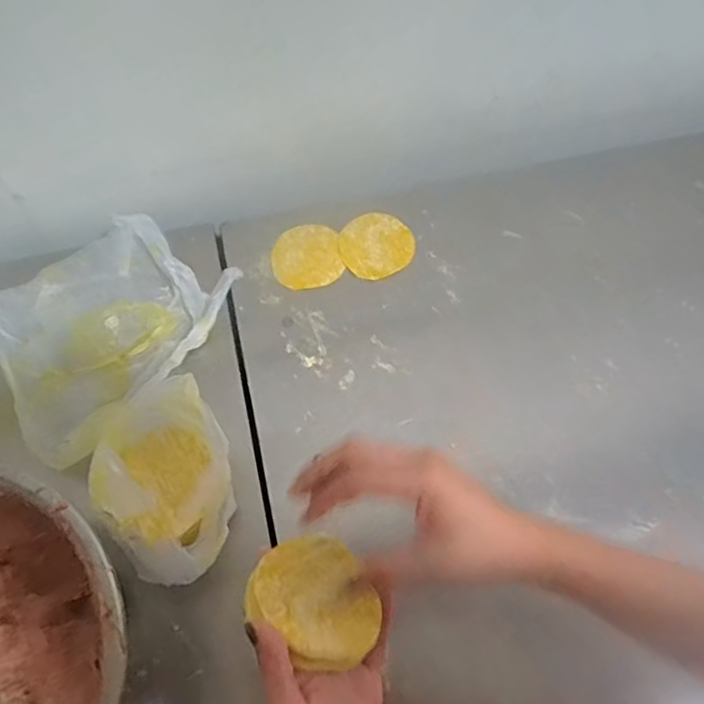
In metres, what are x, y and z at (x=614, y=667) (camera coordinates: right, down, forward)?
(0.205, 0.246, 0.458)

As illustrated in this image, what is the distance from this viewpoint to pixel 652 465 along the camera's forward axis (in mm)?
527

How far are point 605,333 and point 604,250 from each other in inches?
3.68

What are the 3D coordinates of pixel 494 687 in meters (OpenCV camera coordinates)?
(0.110, 0.259, 0.455)

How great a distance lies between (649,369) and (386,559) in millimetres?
386

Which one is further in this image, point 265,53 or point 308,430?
point 265,53

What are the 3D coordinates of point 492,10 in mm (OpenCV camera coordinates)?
(143, -349, 600)

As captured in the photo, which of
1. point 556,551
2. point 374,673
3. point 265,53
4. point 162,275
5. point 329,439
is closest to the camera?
point 556,551

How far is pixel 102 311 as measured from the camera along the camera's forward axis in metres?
0.595

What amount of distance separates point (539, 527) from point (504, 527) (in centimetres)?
2.1

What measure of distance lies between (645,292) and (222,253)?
44.2 cm

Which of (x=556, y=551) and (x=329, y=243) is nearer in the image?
(x=556, y=551)

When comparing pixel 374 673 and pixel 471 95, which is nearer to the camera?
pixel 374 673

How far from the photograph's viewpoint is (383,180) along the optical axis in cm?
72.2

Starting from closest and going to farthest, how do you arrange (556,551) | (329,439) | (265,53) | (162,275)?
(556,551) < (329,439) < (162,275) < (265,53)

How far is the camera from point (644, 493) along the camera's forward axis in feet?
1.689

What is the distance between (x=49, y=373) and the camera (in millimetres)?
563

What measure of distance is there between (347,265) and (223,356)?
161 mm

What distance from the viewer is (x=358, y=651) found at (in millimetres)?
344

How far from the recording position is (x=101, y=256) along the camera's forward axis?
0.591 meters

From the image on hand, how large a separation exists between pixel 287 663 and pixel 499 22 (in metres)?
0.611

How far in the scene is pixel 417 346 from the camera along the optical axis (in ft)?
1.914

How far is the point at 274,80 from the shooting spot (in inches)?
26.87
